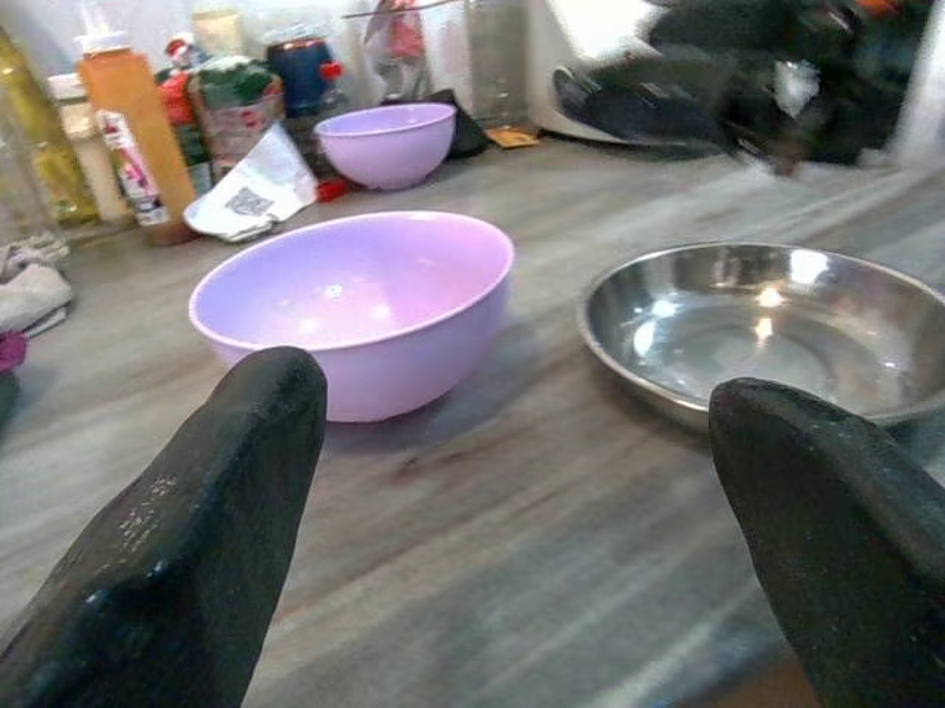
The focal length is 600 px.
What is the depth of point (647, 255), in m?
0.309
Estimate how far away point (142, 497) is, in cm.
6.1
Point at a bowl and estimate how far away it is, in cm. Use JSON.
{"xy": [392, 295], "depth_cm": 32.9}
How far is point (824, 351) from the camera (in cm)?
26.4
